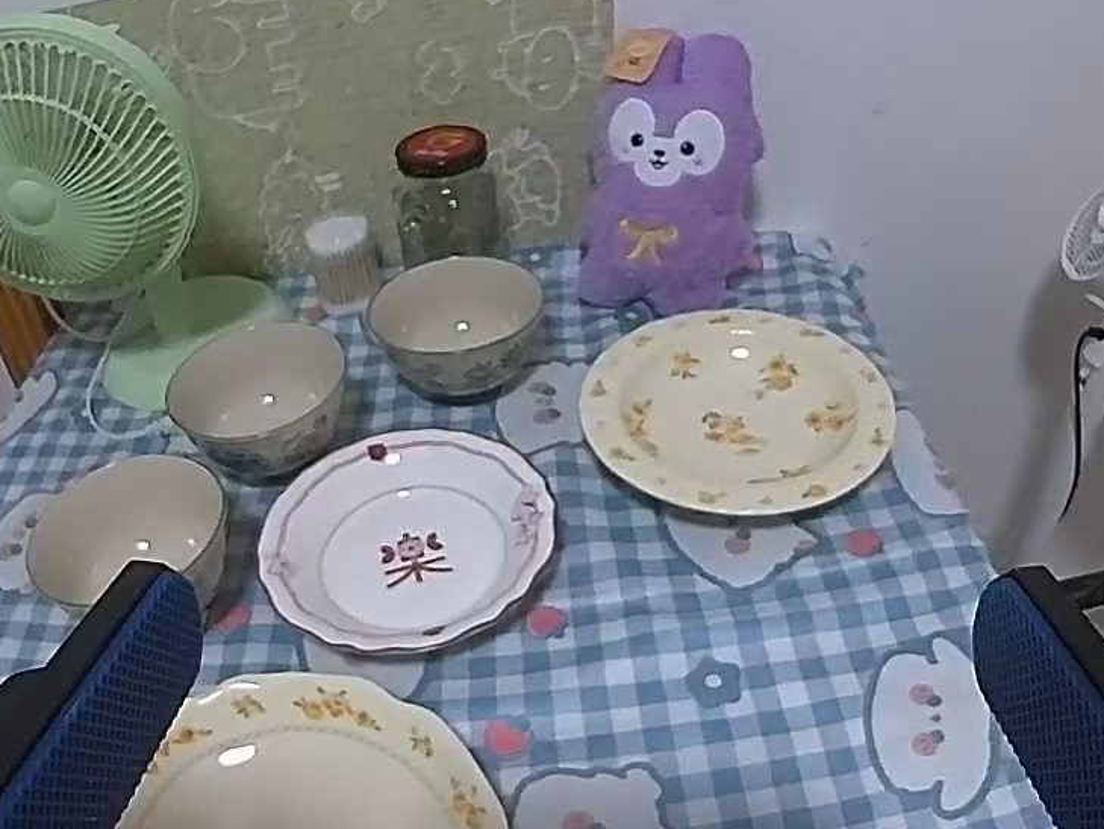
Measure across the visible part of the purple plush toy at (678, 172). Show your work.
Real span: about 12.3 cm
Edge pixels: (592, 164), (748, 179)
Span in pixels = sqrt((748 - 592)^2 + (179 - 164)^2) = 157 px
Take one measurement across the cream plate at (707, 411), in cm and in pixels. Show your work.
Real span: about 20.6 cm
Edge pixels: (582, 413), (894, 413)
Span in pixels = 894 - 582 = 312 px
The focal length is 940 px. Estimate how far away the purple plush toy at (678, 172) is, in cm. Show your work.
Distance from the camera = focal length * real span / span in pixels = 940 * 12.3 / 157 = 73.6 cm
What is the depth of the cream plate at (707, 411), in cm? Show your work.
Distance from the camera = focal length * real span / span in pixels = 940 * 20.6 / 312 = 62.1 cm
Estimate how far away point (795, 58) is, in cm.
76.4
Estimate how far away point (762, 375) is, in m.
0.661
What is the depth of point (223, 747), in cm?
41.5
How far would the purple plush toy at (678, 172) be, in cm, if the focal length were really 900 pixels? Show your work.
Distance from the camera = focal length * real span / span in pixels = 900 * 12.3 / 157 = 70.5 cm
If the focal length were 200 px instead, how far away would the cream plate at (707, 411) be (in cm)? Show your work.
Distance from the camera = focal length * real span / span in pixels = 200 * 20.6 / 312 = 13.2 cm
